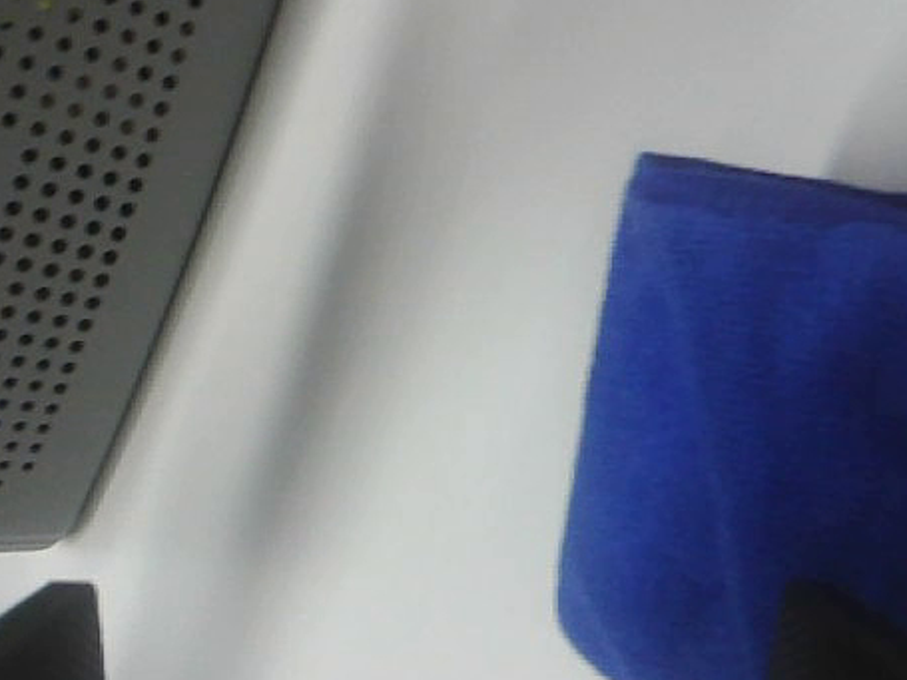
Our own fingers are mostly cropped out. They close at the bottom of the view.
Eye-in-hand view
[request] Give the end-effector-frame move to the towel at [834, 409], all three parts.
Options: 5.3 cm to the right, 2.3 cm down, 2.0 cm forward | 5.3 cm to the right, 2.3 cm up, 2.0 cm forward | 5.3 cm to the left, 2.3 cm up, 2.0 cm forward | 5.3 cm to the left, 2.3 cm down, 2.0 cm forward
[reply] 5.3 cm to the right, 2.3 cm up, 2.0 cm forward
